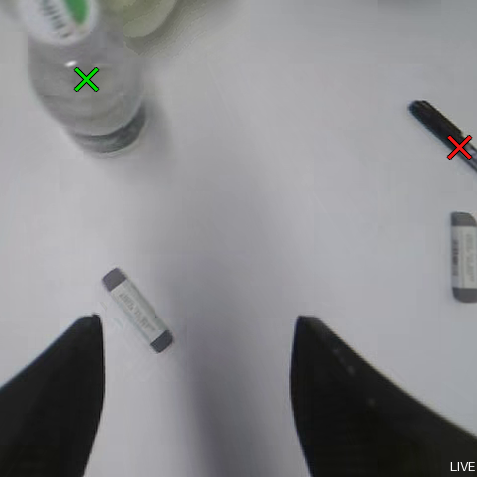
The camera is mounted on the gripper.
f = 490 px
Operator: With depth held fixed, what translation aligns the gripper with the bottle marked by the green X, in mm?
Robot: Roughly 49 millimeters to the left and 52 millimeters up.
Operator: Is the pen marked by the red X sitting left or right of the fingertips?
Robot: Going by the photo, right.
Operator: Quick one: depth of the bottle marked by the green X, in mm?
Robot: That's 226 millimeters.
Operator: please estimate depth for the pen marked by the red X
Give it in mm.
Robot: That's 362 millimeters.
